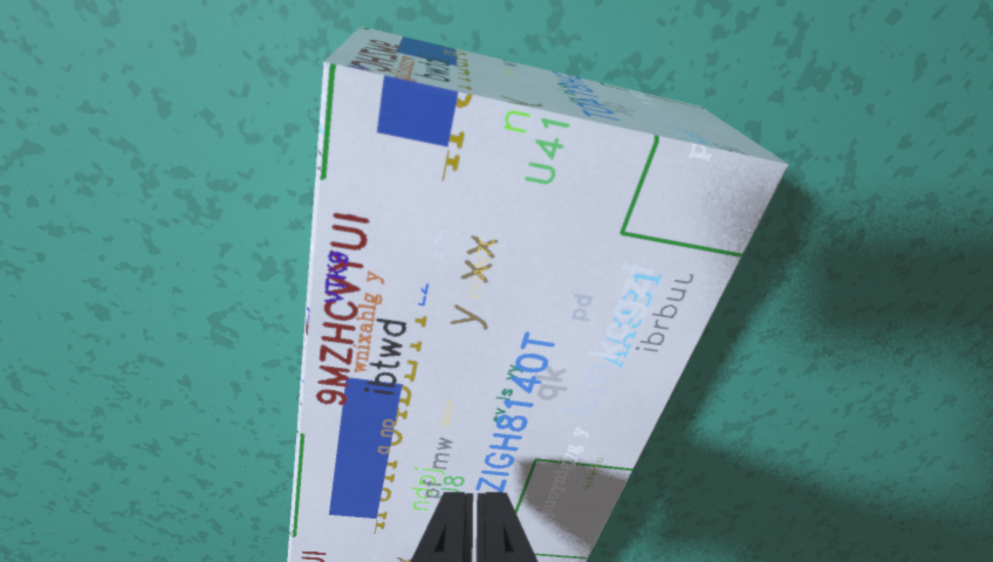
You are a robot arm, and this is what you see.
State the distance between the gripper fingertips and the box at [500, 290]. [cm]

Around 4.3 centimetres to the box at [500, 290].

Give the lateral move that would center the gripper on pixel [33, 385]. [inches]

Estimate: 4.8 inches to the left.

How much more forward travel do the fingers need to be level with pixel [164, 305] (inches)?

About 2.2 inches, forward only.

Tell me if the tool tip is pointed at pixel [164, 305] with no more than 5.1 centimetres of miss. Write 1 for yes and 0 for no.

0

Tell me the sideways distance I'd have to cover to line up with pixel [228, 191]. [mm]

Probably 57 millimetres to the left.

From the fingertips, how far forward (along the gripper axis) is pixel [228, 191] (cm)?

5.1 centimetres in the pointing direction.

